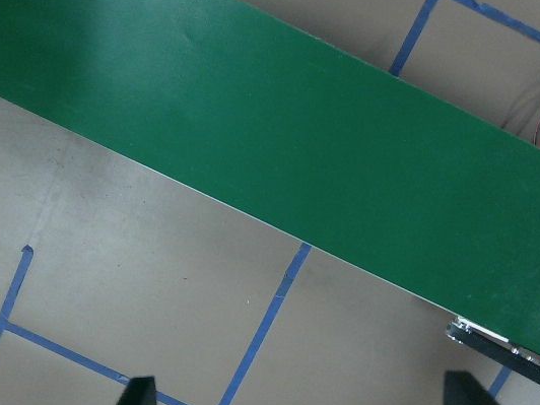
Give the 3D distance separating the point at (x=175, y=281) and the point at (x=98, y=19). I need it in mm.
247 mm
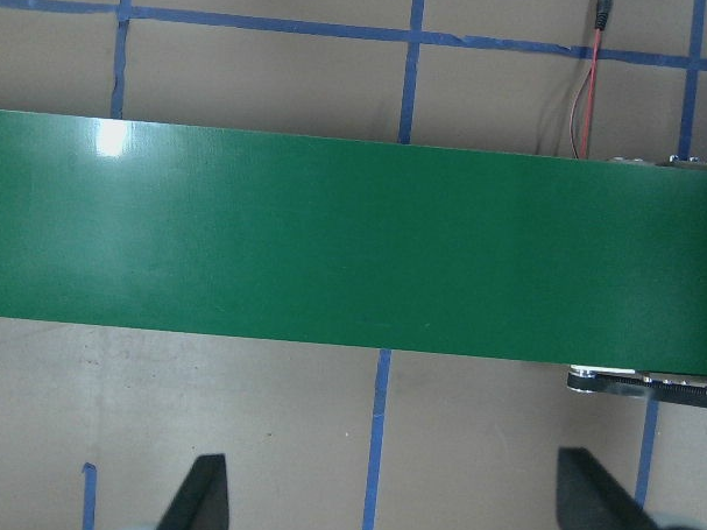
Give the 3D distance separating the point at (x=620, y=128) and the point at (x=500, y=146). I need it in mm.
102 mm
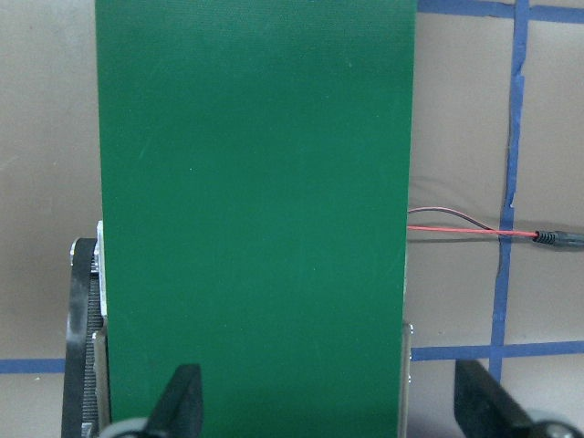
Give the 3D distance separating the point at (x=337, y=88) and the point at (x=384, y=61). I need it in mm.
26 mm
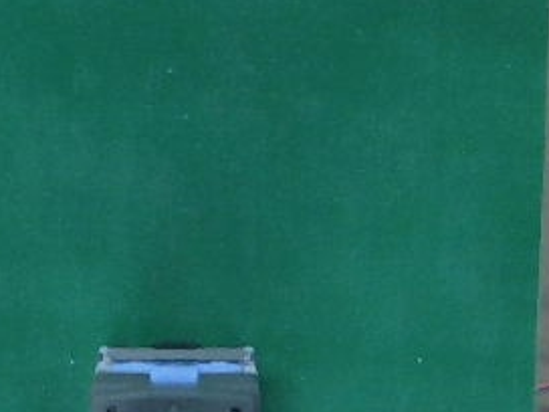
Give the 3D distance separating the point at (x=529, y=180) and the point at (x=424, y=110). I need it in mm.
24 mm
